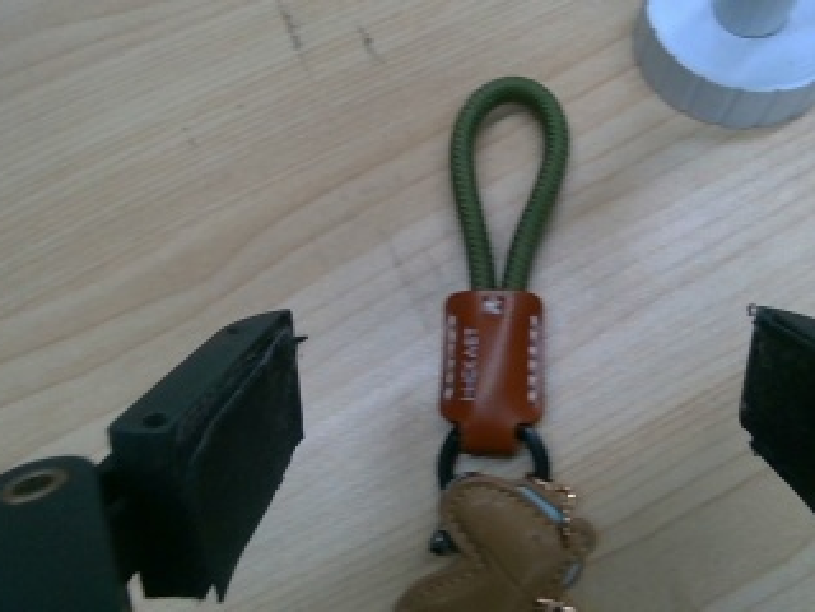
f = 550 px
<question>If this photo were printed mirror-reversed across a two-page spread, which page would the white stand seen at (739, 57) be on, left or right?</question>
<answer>left</answer>
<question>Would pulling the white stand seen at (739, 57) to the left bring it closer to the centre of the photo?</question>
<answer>yes</answer>
